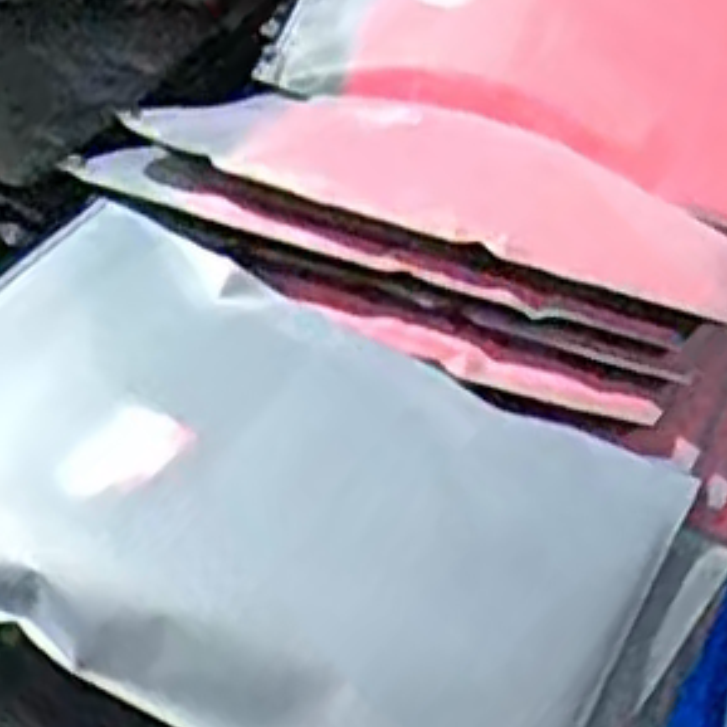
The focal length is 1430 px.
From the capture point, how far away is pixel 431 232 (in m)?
0.713

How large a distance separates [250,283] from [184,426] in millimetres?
119

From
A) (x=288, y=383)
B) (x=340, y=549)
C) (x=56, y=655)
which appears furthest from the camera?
(x=288, y=383)

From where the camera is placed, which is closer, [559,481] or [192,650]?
[192,650]

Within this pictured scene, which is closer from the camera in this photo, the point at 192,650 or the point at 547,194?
the point at 192,650

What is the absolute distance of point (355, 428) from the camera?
674mm

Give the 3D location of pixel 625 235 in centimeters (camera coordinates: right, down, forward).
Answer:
(13.7, -6.7, 74.6)

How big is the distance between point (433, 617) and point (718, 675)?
0.224 meters

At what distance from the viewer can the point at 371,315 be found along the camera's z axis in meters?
0.737

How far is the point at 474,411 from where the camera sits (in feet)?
2.288

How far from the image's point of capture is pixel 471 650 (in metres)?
0.595

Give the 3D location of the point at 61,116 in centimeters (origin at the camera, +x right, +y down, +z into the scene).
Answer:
(-21.4, -17.4, 104.5)

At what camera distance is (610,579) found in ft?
2.094

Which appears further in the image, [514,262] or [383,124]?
[383,124]

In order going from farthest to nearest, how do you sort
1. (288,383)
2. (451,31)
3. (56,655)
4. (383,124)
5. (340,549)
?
(451,31)
(383,124)
(288,383)
(340,549)
(56,655)

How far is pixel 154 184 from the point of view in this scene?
0.761 meters

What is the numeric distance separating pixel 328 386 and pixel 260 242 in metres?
0.101

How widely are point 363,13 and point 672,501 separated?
1.396ft

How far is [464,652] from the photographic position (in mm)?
593

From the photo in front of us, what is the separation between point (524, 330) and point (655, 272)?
71 millimetres

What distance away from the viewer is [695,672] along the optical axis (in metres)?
0.756

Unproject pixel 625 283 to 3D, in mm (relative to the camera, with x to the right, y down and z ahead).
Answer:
(128, -39, 694)

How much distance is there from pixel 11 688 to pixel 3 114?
600 millimetres
